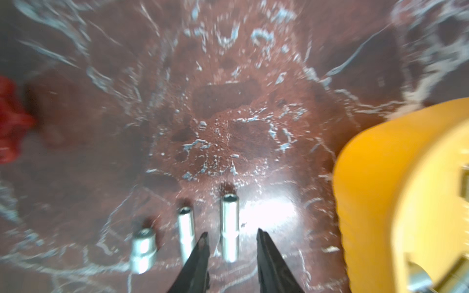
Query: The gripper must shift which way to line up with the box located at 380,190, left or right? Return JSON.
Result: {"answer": "right"}
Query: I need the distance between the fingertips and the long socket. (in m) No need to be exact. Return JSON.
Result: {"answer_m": 0.03}
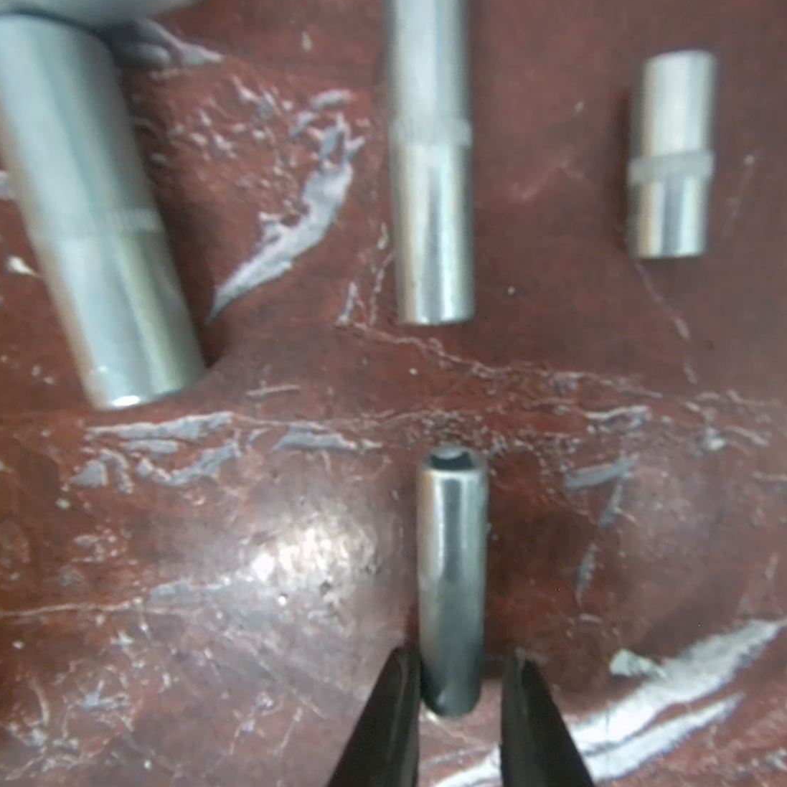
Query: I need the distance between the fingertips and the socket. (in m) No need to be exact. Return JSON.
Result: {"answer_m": 0.02}
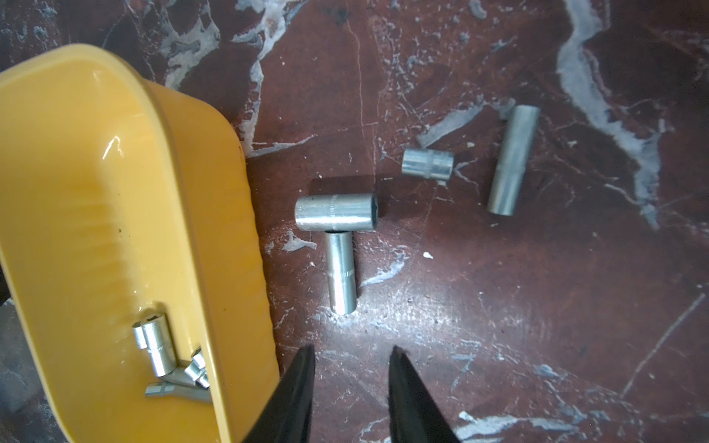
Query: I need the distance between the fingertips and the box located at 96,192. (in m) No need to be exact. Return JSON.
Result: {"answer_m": 0.25}
